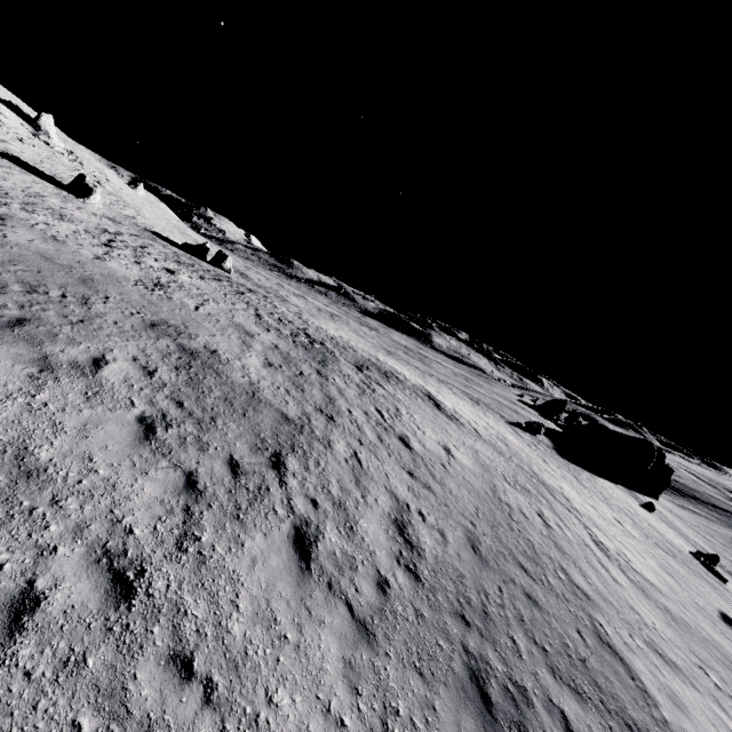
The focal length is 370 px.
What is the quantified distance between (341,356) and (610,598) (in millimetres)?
17159

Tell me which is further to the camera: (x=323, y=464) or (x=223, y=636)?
(x=323, y=464)

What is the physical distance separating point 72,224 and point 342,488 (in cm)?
2123

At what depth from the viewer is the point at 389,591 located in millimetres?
7602

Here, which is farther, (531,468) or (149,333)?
(531,468)

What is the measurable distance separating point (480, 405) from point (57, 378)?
3784 centimetres

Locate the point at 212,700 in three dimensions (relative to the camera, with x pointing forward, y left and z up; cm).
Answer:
(452, 190, -413)

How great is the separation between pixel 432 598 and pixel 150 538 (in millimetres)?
5923

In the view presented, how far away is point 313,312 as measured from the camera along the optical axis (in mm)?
53375

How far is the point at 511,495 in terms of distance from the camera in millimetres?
16312

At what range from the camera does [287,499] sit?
8.19 meters

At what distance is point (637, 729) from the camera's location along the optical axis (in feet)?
25.8

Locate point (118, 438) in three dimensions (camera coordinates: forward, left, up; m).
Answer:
(7.13, 4.83, -1.42)

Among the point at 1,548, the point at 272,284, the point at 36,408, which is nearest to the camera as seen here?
the point at 1,548

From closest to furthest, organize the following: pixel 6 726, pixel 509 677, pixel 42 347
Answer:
pixel 6 726, pixel 509 677, pixel 42 347

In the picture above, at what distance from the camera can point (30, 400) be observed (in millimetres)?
6699

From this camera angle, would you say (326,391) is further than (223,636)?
Yes

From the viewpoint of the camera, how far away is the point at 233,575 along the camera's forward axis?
604 cm

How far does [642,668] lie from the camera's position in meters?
9.88

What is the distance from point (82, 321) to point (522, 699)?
13.5m

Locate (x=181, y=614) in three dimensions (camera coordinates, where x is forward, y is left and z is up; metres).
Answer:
(5.13, 2.59, -3.49)

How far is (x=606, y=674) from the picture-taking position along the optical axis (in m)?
8.87

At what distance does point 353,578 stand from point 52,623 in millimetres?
4799
